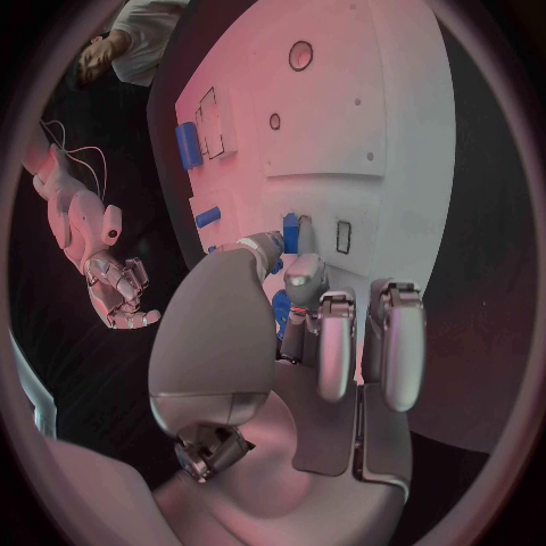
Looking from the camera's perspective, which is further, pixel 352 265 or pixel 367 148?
pixel 352 265

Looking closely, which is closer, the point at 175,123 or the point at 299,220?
the point at 299,220

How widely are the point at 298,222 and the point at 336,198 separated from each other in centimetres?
3.9

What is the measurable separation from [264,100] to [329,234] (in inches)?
4.51

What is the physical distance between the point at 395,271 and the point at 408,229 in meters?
0.032

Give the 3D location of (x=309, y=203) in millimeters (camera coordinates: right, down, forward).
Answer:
(30, -50, 129)

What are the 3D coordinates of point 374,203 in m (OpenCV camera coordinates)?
(0.073, -0.042, 0.096)

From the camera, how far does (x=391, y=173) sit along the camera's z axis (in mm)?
81

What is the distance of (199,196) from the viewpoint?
0.762 feet

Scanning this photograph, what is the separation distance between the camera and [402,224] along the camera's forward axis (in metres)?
0.091

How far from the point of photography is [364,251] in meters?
0.116

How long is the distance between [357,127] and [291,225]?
0.080 m

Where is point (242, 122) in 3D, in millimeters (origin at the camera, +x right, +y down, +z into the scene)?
(-34, -130, 134)

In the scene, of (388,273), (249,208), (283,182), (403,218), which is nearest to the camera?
(403,218)

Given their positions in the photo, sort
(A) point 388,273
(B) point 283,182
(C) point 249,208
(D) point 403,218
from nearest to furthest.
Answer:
(D) point 403,218, (A) point 388,273, (B) point 283,182, (C) point 249,208

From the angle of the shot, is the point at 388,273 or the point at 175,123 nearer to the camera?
the point at 388,273

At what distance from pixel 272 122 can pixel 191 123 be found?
0.145 m

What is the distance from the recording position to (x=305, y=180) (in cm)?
12.6

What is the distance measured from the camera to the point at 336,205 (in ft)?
0.376

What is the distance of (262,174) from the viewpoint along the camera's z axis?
15.1 cm

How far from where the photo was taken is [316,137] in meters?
0.097

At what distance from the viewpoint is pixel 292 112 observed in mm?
98

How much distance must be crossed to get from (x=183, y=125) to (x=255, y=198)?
144mm
